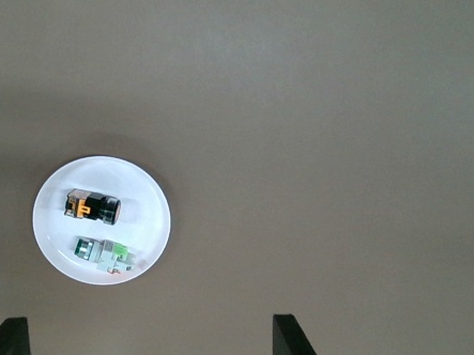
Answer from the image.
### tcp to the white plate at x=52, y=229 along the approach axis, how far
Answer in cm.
39.6 cm

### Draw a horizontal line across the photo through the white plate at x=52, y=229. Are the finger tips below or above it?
below

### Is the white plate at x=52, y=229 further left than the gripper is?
yes

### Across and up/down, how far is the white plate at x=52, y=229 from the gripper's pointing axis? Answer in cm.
left 15.6 cm; down 6.3 cm

